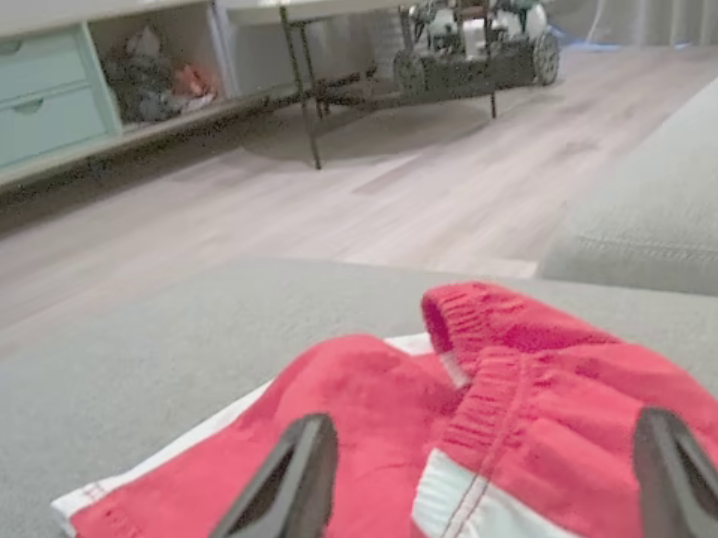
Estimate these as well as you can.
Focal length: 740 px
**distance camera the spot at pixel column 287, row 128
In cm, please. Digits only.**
296.5

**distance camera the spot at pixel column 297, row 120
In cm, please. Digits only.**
304.5

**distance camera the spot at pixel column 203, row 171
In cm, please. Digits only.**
252.9

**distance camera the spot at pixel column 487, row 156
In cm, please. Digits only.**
218.8

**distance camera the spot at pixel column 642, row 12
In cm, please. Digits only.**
358.9

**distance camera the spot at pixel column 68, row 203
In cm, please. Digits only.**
245.3

